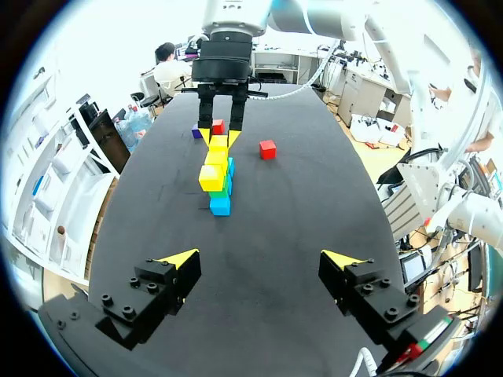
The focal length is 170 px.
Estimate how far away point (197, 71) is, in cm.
14.1
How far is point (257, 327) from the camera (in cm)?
18.7
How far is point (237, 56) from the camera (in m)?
0.159
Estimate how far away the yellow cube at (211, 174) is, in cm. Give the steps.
Actual span ≈ 4.0 cm
Endpoints: (211, 165), (211, 191)
Span in the image = 191 − 165 = 26 px
Distance = focal length × actual span / span in the image = 170 × 4.0 / 26 = 26.2 cm
